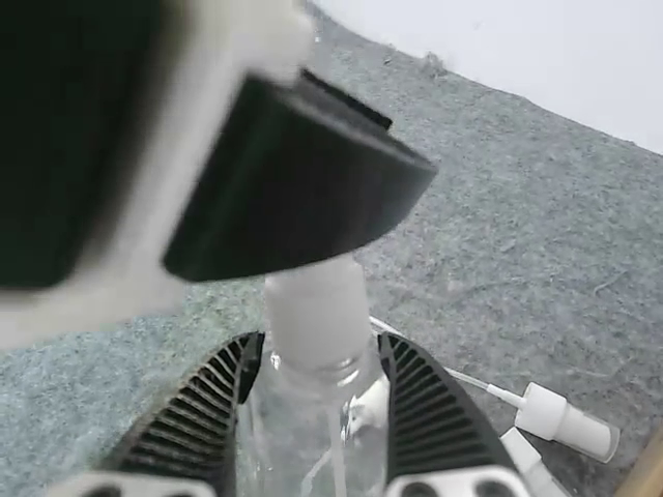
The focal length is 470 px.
camera proximity the bottle at column 303, row 419 vs point column 324, row 58: The bottle at column 303, row 419
measured depth of point column 325, row 57: 50 centimeters
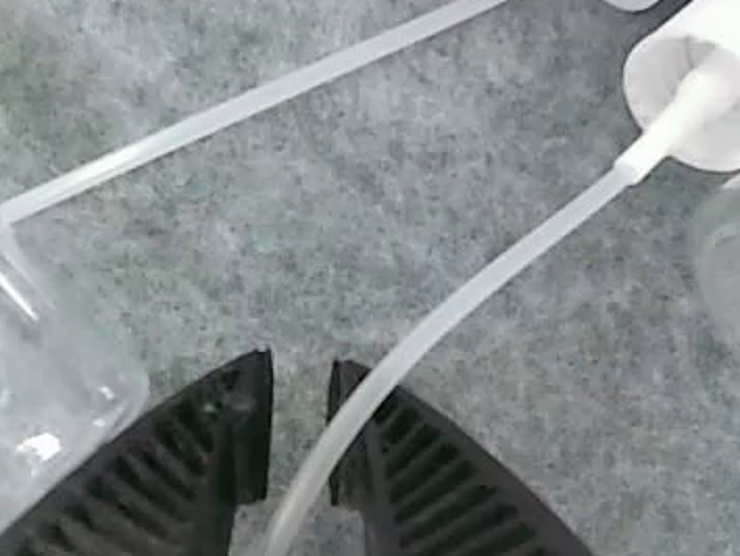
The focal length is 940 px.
measured depth of point column 528, row 69: 17 centimeters
